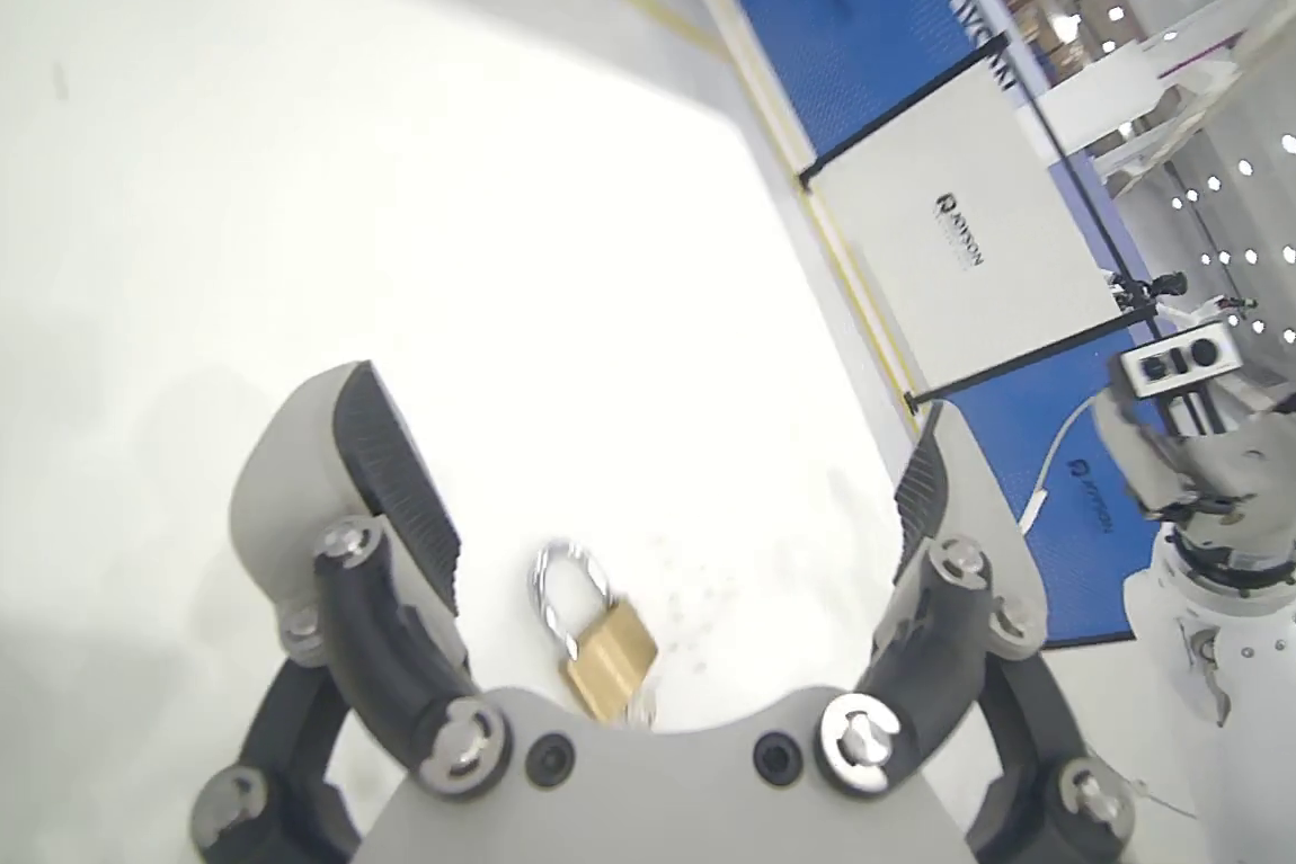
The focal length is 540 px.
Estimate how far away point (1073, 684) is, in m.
2.946
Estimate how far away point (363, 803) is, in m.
0.159
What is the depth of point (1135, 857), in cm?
291.7
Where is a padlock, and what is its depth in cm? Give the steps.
Pixel: (602, 666)
Opposite edges: (542, 549), (632, 697)
Size in pixels = sqrt((632 - 542)**2 + (697 - 549)**2) = 173 px
Physical size ~ 7.9 cm
Depth = focal length * physical size / size in pixels = 540 * 7.9 / 173 = 24.7 cm
